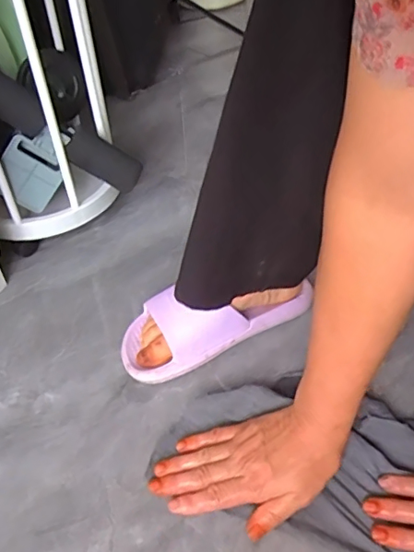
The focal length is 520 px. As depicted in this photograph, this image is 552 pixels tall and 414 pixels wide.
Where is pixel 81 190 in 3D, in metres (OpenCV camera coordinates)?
(-0.181, -0.124, 0.739)

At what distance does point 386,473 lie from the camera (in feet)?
1.625

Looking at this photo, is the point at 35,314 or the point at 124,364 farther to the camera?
the point at 35,314

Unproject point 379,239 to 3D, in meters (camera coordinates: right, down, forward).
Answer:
(0.116, -0.025, 0.361)

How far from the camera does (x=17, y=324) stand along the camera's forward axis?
2.150ft

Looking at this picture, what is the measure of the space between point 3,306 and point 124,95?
23.26 inches

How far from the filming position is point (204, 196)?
0.468m

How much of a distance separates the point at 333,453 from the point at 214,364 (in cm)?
17.2

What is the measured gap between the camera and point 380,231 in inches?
14.12

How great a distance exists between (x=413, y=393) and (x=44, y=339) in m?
0.423

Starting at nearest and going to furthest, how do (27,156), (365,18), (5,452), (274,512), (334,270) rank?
(365,18)
(334,270)
(274,512)
(5,452)
(27,156)

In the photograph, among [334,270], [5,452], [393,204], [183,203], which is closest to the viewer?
[393,204]

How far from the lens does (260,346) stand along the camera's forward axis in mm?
613

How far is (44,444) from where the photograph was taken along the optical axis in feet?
1.751

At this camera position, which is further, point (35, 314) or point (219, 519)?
point (35, 314)

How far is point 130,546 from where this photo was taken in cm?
46.4

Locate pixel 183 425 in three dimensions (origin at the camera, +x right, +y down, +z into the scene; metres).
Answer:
(-0.026, 0.154, 0.541)

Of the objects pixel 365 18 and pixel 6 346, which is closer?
pixel 365 18

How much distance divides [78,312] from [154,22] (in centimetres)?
69.6

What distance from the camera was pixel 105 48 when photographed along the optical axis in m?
0.947

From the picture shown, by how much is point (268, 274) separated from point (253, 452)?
7.06 inches

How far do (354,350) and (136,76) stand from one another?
874mm

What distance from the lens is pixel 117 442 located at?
1.754 feet
